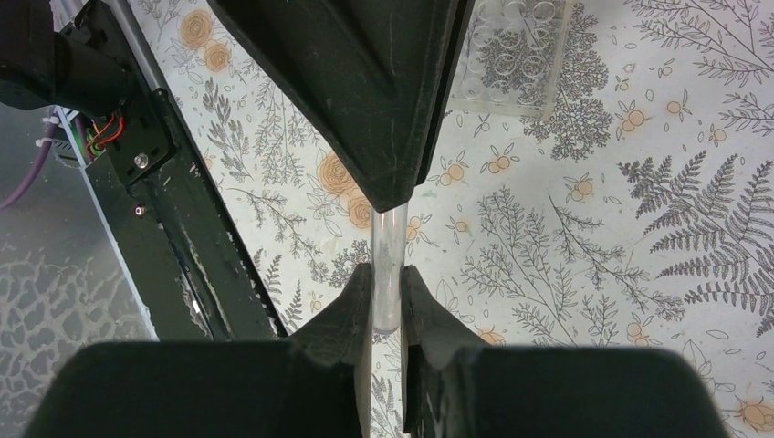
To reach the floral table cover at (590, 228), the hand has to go right.
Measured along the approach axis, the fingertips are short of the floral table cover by 9.8 centimetres.
